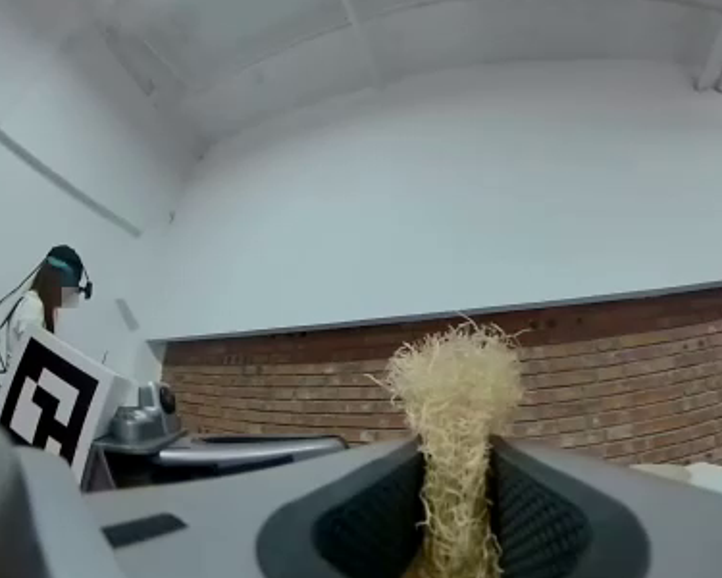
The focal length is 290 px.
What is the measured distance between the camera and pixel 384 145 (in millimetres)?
1569

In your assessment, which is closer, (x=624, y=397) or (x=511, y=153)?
(x=624, y=397)

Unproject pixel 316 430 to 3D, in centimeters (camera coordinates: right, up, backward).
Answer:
(-22.7, -64.0, -130.3)

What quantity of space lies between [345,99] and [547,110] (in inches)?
53.96

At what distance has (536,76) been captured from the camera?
134.5 cm

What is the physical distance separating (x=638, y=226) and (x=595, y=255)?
258 mm

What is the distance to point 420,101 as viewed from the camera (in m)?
1.613

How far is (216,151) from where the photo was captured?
246.0 centimetres

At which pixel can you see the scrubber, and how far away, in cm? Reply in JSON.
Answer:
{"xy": [459, 436], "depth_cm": 8.7}

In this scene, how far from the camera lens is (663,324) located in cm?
75.3

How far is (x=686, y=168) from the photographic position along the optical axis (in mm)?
762

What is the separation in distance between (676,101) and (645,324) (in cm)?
146.5

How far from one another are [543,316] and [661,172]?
3.085 feet

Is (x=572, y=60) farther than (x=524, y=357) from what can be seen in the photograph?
Yes

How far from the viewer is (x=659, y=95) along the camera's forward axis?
93.4cm

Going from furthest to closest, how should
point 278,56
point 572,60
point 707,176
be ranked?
point 278,56 → point 572,60 → point 707,176

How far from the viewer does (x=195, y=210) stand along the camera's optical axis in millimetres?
2202

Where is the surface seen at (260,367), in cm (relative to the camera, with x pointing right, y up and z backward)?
(-54.2, -40.4, -157.1)
